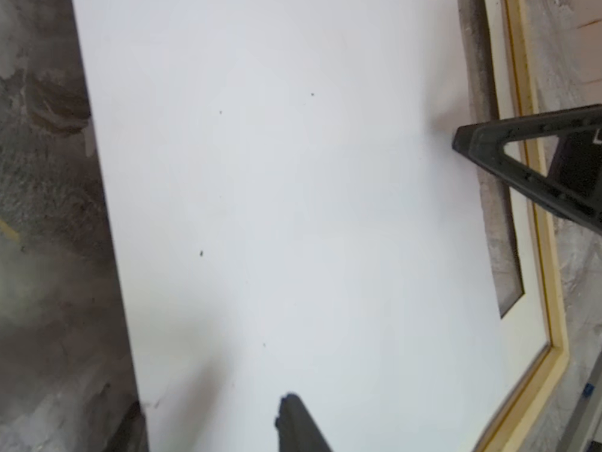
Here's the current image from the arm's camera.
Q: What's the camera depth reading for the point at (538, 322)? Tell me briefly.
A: The depth of the point at (538, 322) is 39.3 centimetres.
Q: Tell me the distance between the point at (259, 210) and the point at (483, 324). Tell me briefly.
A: The point at (259, 210) and the point at (483, 324) are 22.8 centimetres apart.
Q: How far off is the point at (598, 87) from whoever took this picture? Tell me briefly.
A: From where the picture was taken, the point at (598, 87) is about 61.7 centimetres away.
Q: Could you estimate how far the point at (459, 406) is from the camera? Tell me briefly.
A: The point at (459, 406) appears at a camera distance of 27.7 centimetres.
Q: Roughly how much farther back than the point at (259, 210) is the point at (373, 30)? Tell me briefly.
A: The extra depth of the point at (373, 30) over the point at (259, 210) is 6.3 centimetres.
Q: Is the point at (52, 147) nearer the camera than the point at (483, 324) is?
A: Yes.
